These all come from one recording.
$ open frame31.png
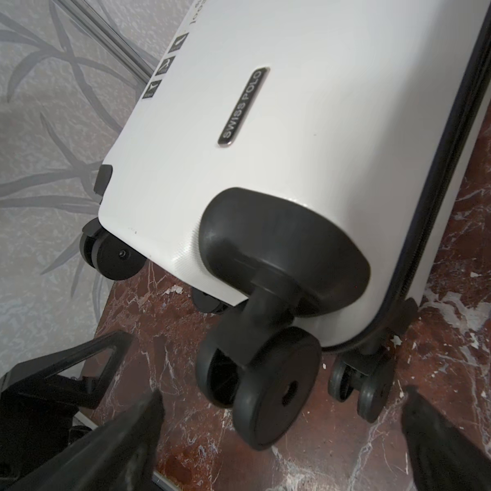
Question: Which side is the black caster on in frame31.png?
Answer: right

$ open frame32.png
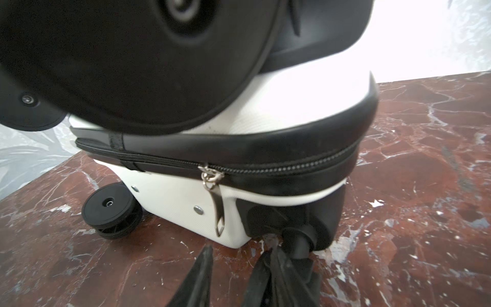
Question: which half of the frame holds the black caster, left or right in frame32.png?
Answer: left

